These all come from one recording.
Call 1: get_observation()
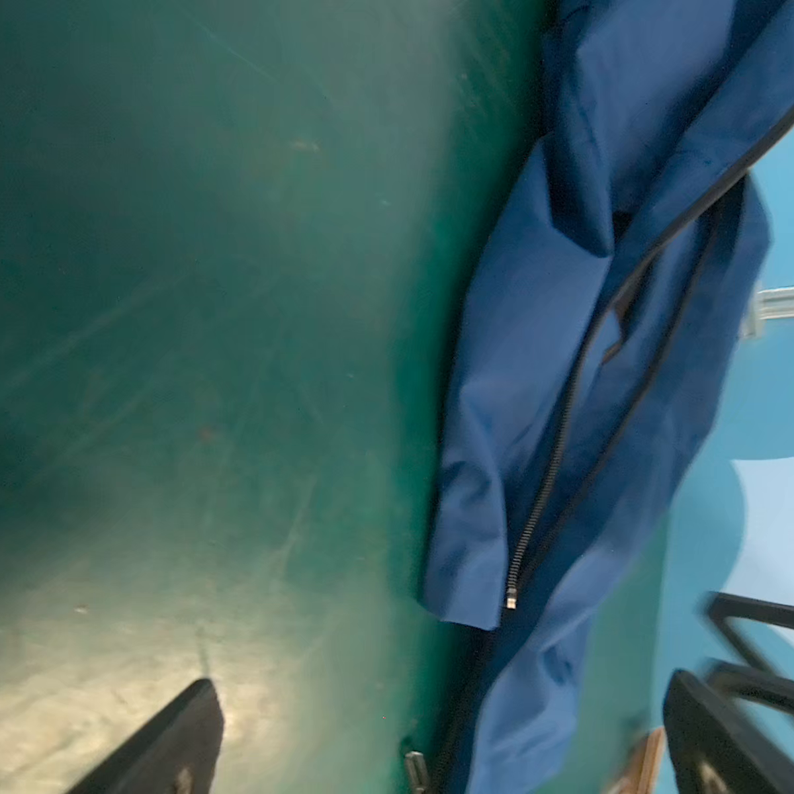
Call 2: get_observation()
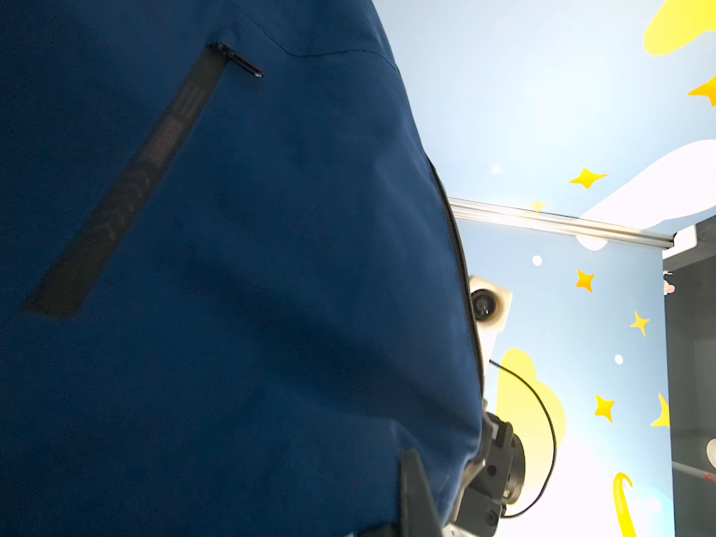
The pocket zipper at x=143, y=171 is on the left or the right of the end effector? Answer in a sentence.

In the photo, the pocket zipper at x=143, y=171 is found to the left of the gripper.

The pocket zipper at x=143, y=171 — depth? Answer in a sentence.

The distance between the lens and the pocket zipper at x=143, y=171 is 10.0 centimeters.

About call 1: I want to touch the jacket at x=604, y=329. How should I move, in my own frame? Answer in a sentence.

For the jaws to reach the jacket at x=604, y=329, they need to travel 9.8 centimeters right, 2.2 centimeters up and 19.0 centimeters forward.

